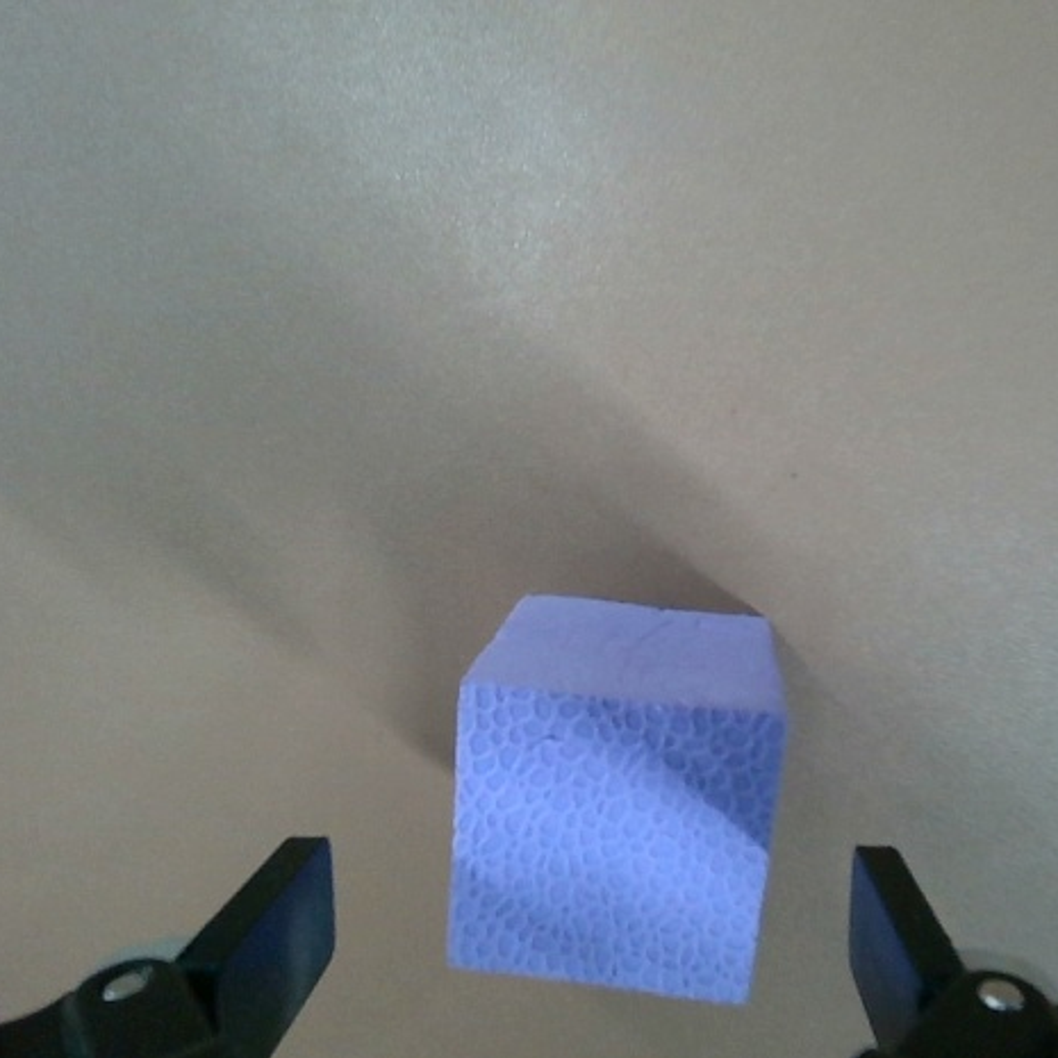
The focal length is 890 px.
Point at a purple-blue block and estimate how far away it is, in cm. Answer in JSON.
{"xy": [620, 756], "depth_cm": 15.8}
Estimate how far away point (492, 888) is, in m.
0.16
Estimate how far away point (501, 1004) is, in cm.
23.9
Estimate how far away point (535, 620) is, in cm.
19.7
